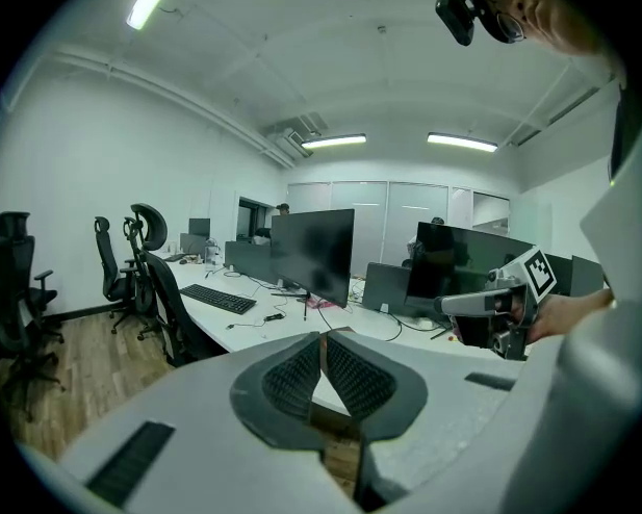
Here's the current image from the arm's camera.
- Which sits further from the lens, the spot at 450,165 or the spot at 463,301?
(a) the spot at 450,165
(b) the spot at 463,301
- a
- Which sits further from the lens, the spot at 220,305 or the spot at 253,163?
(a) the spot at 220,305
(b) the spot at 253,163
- b
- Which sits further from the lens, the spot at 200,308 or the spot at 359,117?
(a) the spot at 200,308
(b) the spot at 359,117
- b
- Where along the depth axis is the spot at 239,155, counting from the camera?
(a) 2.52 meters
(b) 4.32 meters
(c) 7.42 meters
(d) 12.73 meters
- a
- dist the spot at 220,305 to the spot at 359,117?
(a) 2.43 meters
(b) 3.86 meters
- b
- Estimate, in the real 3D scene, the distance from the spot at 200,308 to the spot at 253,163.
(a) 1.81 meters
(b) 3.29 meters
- b
